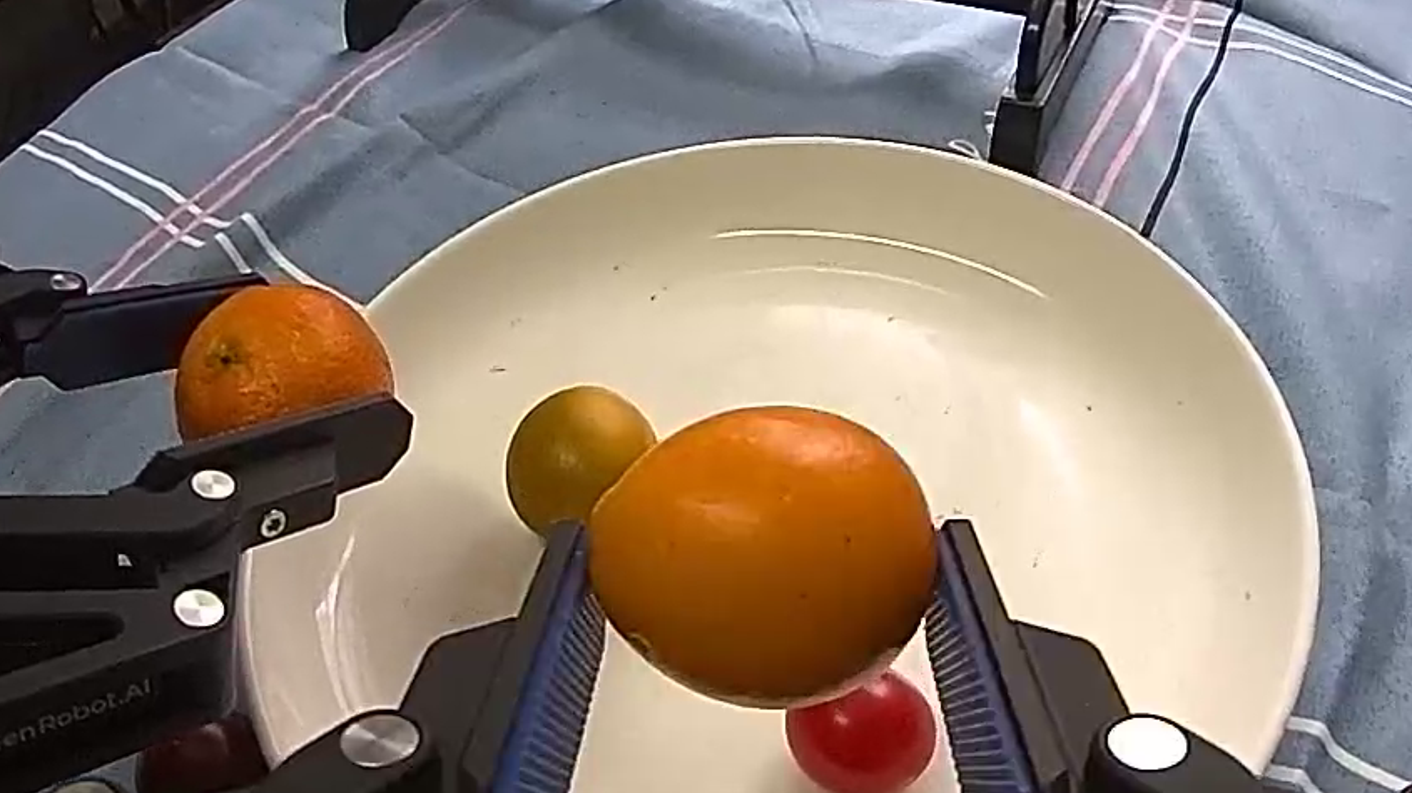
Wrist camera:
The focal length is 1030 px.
To push the rough-skinned mandarin at (279, 353) off the nearer of the photo's left and right edges, which side of it do I poke, left or right? Format: JSON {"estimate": "right"}
If the red cherry tomato at (859, 740) slides left in the image, does the sideways gap between it and the rough-skinned mandarin at (279, 353) get smaller? Format: JSON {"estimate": "yes"}
If this photo were flipped left to right, which half would the part of the white plate at (1028, 303) appear in, left or right? Format: JSON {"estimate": "left"}
Suppose the white plate at (1028, 303) moved straight down the image without any sideways drift. Would it end up in the left half of the frame? Format: JSON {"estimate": "no"}
